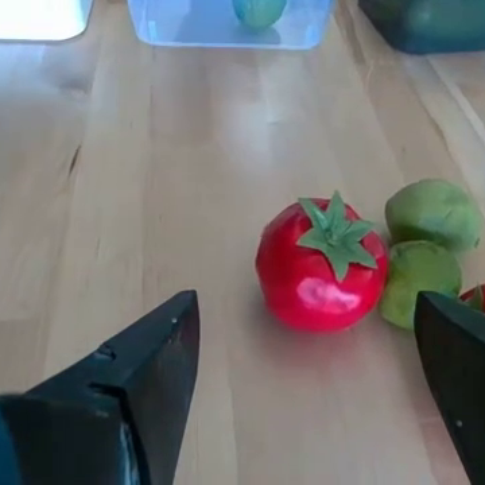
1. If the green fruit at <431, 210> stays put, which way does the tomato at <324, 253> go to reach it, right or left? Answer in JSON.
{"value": "right"}
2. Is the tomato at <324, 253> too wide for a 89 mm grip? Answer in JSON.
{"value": false}
